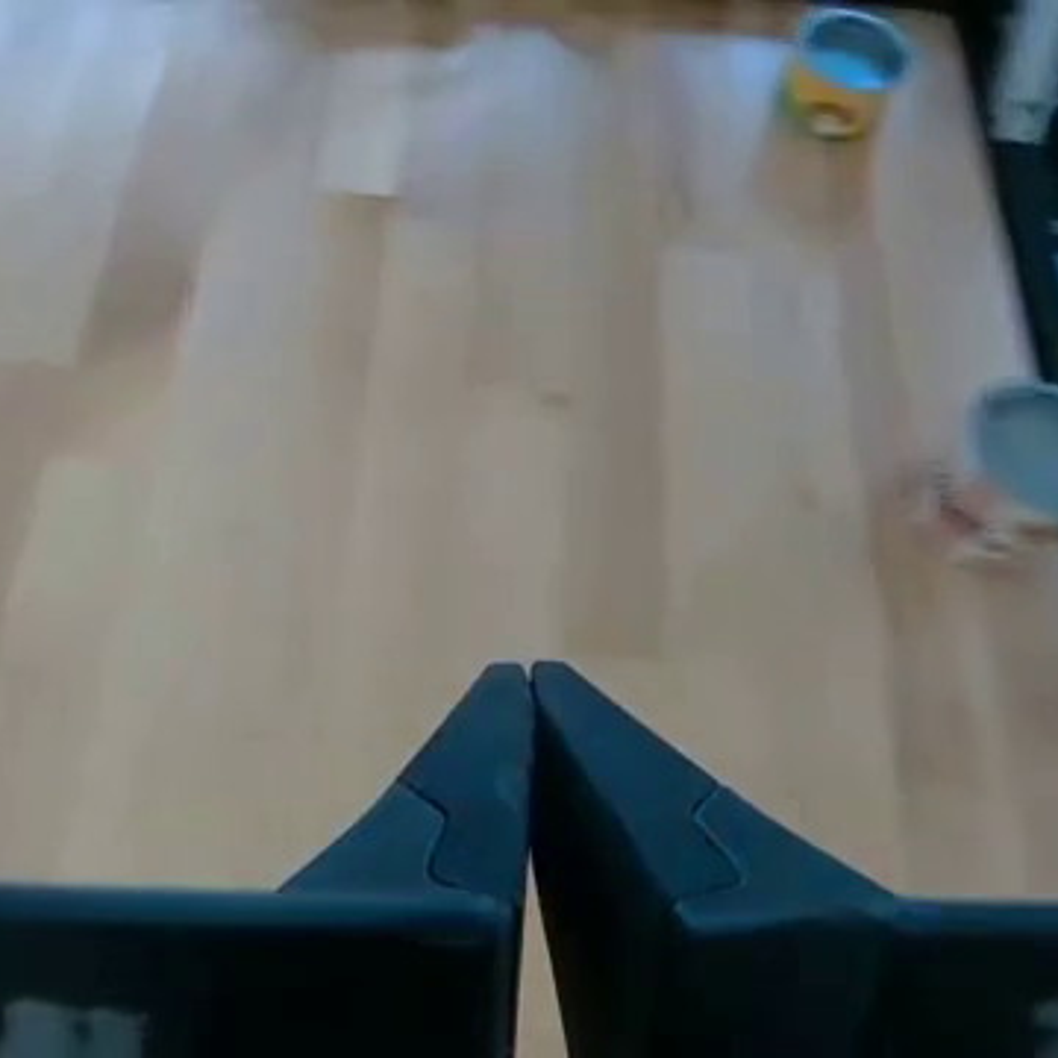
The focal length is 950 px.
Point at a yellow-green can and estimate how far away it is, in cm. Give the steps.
Location: (850, 60)
Edges: (793, 65), (897, 84)
Span in pixels = √((897 - 793)² + (84 - 65)²) = 106 px
Real span ≈ 5.7 cm
Distance = focal length × real span / span in pixels = 950 × 5.7 / 106 = 51.1 cm
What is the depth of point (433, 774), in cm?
7.6
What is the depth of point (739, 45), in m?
0.572
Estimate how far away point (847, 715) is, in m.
0.398
